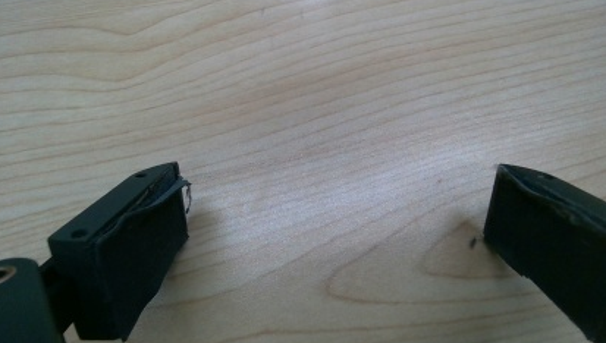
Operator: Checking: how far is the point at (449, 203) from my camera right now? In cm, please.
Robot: I'd say 12.8 centimeters.
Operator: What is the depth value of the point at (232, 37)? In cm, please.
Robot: Close to 15.3 centimeters.
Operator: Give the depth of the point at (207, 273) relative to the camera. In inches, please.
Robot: Somewhere near 4.8 inches.
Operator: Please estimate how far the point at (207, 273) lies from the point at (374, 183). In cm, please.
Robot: Approximately 7.5 centimeters.
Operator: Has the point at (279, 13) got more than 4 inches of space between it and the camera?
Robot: Yes
